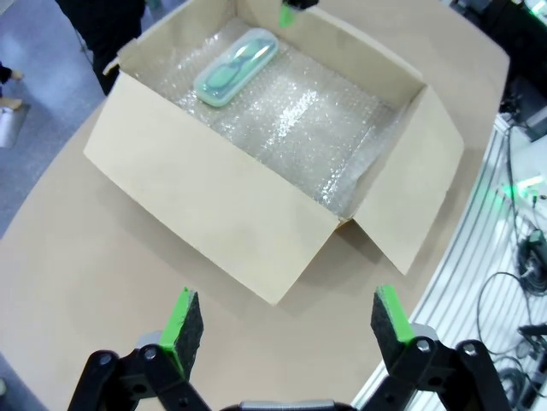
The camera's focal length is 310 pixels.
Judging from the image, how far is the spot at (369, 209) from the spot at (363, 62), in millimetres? roughly 251 millimetres
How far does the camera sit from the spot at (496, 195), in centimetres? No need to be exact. roughly 63 centimetres
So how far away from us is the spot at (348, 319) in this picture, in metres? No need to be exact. roughly 0.40 metres
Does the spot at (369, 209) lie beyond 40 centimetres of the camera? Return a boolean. false
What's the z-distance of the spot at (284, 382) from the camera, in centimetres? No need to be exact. roughly 37 centimetres
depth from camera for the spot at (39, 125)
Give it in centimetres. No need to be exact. roughly 128 centimetres
